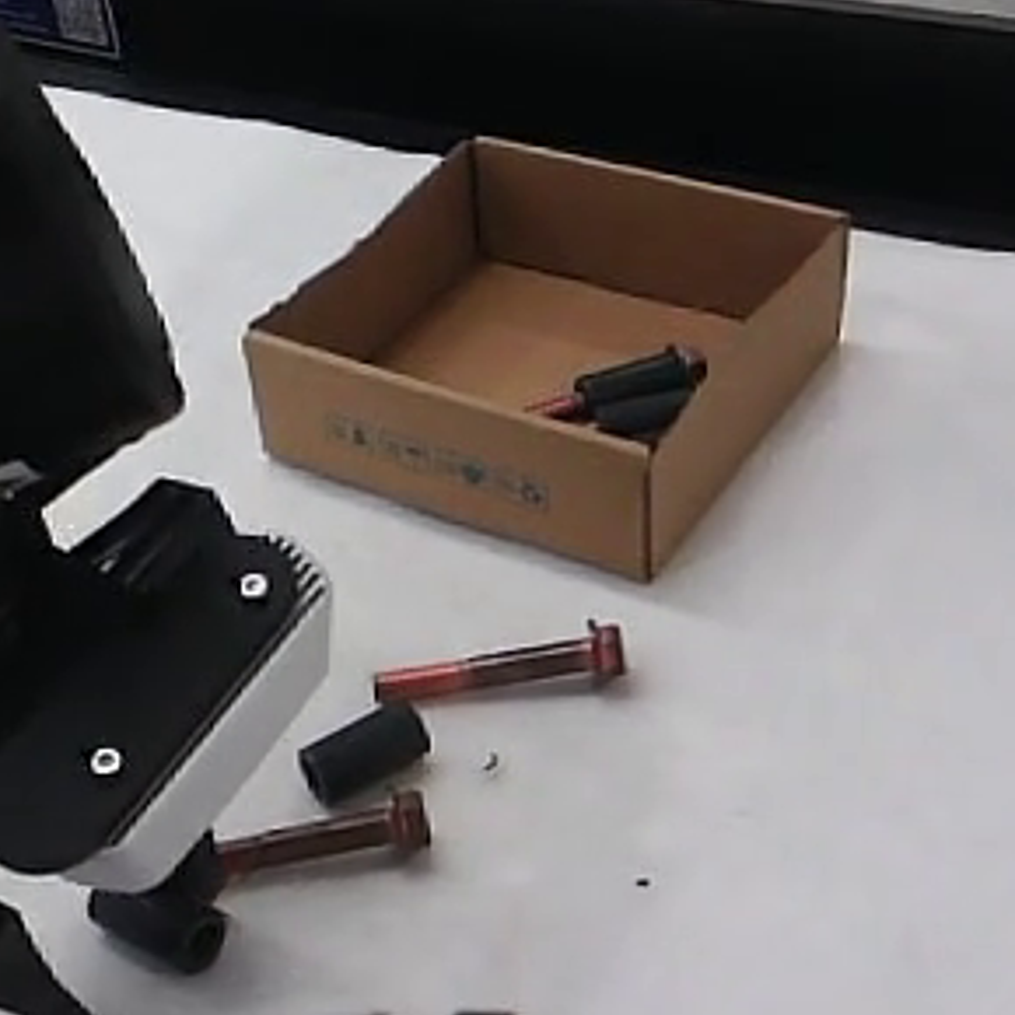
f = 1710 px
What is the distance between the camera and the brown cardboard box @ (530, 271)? Roughly 66.3 centimetres from the viewpoint.
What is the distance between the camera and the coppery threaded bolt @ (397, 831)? Roughly 45.4 centimetres from the viewpoint.
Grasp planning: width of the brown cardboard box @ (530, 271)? It's about 16.3 centimetres across.
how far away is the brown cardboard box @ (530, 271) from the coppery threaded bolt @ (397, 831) I get 28.7 centimetres.
